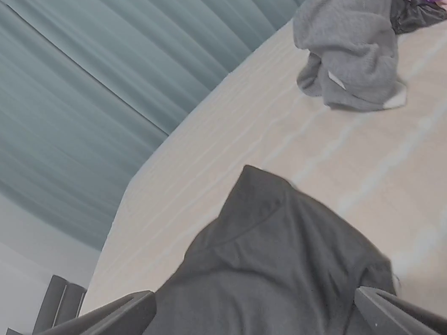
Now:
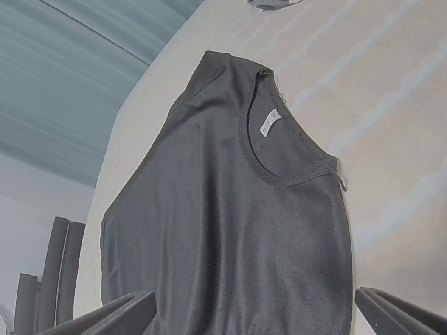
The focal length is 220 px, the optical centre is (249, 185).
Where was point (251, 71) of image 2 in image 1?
[343, 245]
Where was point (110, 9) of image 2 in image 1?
[131, 72]
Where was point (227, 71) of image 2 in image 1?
[287, 218]
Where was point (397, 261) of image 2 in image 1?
out of view
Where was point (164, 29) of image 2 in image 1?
[185, 98]
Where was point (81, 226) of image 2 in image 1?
[79, 289]
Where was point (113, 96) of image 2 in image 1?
[126, 161]
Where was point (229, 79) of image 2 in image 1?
[297, 245]
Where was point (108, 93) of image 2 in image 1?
[121, 158]
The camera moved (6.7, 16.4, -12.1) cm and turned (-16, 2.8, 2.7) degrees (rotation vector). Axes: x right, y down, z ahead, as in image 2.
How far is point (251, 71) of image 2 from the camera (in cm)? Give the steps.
In image 1: (343, 245)
Lens distortion: too large to triangulate
Depth by eye ≈ 30.1 cm
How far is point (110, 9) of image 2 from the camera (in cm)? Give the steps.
In image 1: (131, 72)
Lens distortion: too large to triangulate
Depth by eye ≈ 101.4 cm
